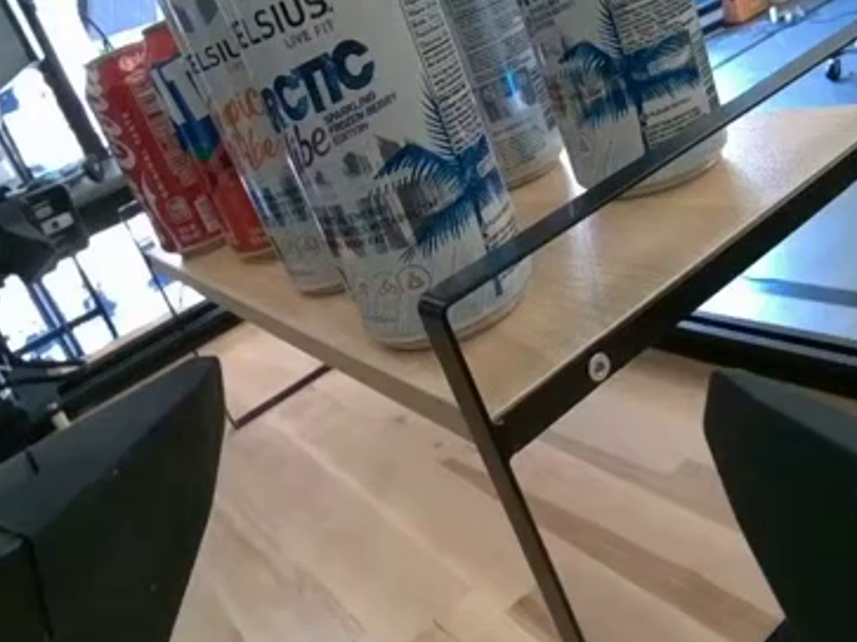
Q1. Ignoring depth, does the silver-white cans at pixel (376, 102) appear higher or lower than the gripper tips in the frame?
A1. higher

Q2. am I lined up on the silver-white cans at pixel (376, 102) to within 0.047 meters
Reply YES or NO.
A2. YES

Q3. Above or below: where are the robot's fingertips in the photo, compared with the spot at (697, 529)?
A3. above

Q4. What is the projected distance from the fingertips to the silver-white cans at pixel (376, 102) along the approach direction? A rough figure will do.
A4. approximately 5 inches

